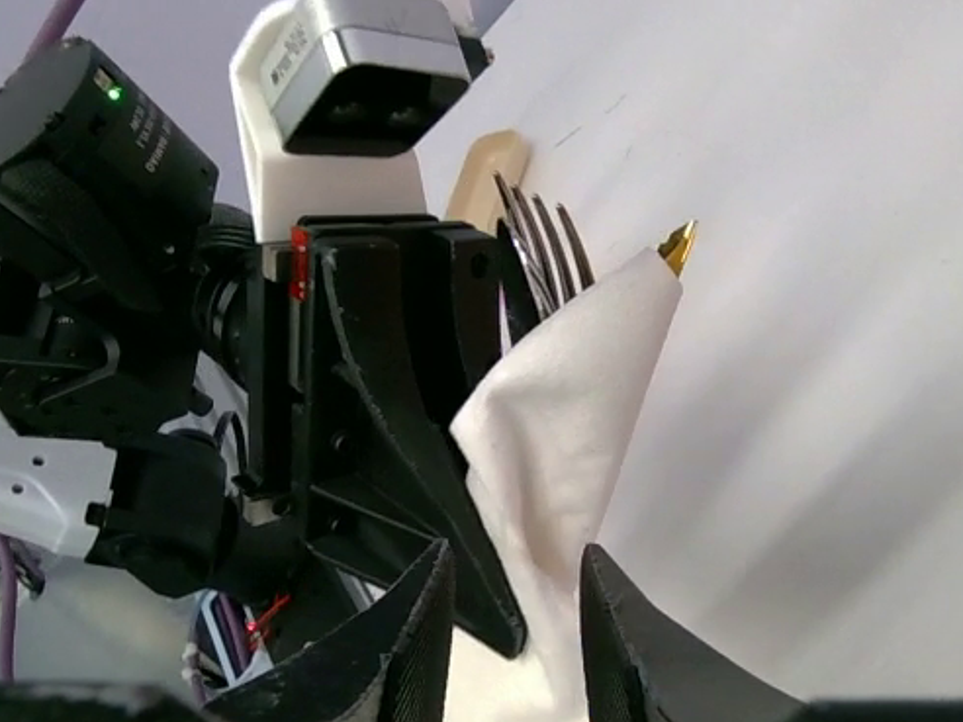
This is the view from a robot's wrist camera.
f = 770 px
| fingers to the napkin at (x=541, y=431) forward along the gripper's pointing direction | 3.9 cm |
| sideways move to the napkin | 0.5 cm to the right |
